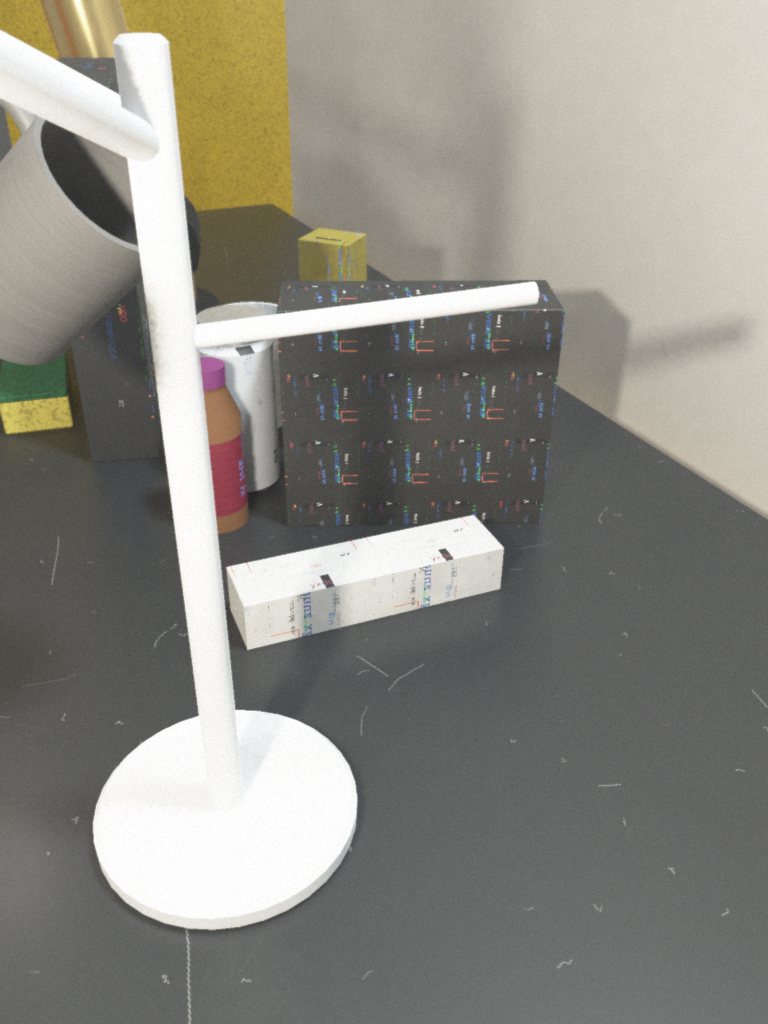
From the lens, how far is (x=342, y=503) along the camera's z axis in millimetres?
699

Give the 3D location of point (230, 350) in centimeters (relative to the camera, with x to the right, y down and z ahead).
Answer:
(-11.3, -11.9, 68.0)

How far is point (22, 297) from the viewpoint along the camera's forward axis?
394 millimetres

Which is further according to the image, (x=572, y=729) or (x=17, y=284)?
(x=572, y=729)

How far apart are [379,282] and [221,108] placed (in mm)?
2257

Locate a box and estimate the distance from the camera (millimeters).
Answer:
(418,408), 660 millimeters

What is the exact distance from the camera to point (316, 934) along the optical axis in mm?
417

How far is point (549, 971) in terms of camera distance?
1.321 feet

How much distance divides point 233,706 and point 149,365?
434mm

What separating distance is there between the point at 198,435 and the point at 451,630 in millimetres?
295

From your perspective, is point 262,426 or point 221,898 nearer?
point 221,898

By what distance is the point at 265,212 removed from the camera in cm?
153.3

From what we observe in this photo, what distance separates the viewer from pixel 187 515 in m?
0.37

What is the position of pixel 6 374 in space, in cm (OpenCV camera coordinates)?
(-35.1, -12.8, 85.8)

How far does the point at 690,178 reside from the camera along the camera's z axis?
2.539 ft

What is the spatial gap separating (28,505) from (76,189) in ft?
1.18

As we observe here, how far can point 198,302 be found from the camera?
1.04 m

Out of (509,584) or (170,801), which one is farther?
(509,584)
